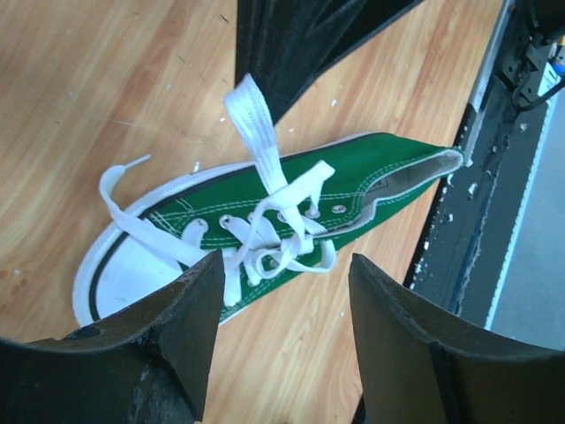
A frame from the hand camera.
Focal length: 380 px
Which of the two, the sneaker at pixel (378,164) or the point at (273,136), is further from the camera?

The sneaker at pixel (378,164) is the more distant one.

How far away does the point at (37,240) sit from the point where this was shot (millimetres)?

About 216 millimetres.

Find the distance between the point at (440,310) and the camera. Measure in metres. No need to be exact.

Its depth is about 0.09 metres.

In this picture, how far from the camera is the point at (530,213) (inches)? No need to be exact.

Roughly 17 inches from the viewpoint.

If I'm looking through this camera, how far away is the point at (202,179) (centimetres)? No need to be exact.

Roughly 24 centimetres from the viewpoint.

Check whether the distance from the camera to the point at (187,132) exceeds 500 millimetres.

No.

